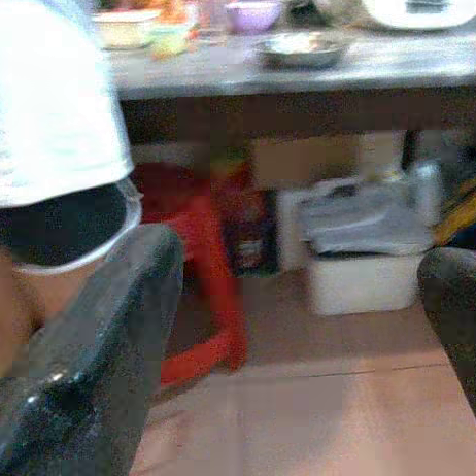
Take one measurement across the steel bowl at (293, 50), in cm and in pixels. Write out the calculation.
Physical size ≈ 14.9 cm
Edge pixels: (258, 50), (346, 50)
Size in pixels = 346 − 258 = 88 px
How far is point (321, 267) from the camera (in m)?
1.109
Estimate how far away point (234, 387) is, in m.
1.028
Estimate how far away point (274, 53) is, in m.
0.652
